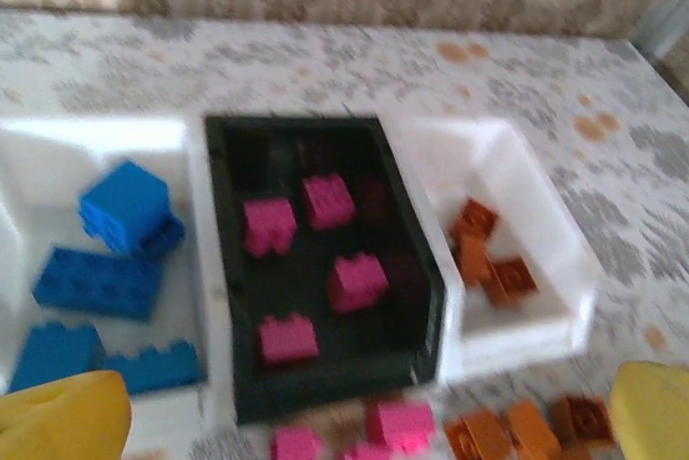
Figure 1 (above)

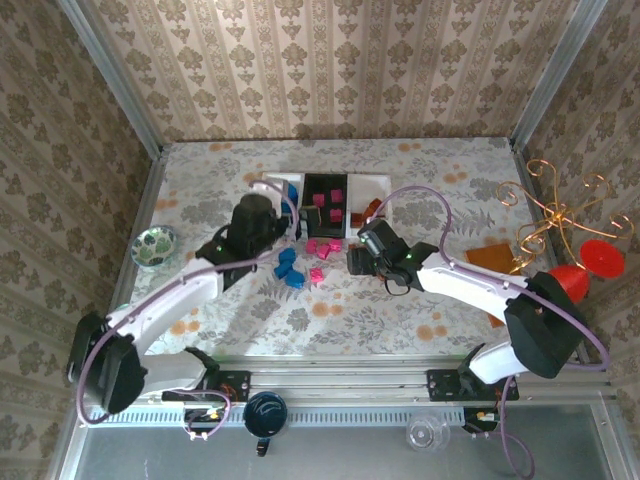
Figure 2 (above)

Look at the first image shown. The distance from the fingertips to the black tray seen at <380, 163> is 0.243 meters.
